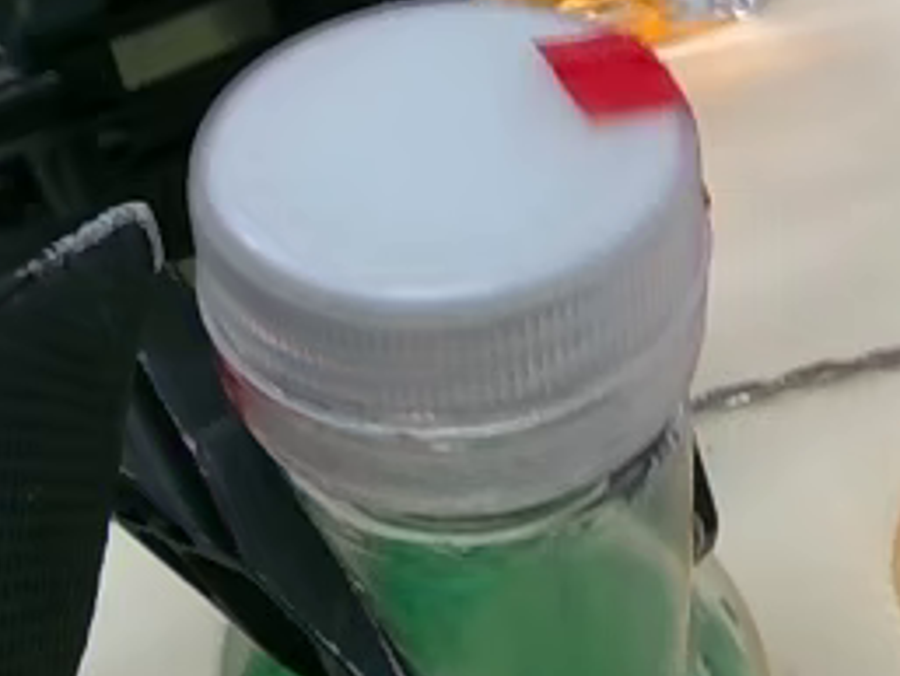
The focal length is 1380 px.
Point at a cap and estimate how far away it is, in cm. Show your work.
Location: (446, 243)
Endpoints: (197, 278), (706, 239)
Span in the image = sqrt((706 - 197)^2 + (278 - 239)^2) = 510 px
True span ≈ 3.3 cm
Depth = focal length * true span / span in the image = 1380 * 3.3 / 510 = 8.9 cm
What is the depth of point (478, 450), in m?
0.085
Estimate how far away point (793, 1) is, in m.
0.462
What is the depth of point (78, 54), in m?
0.144
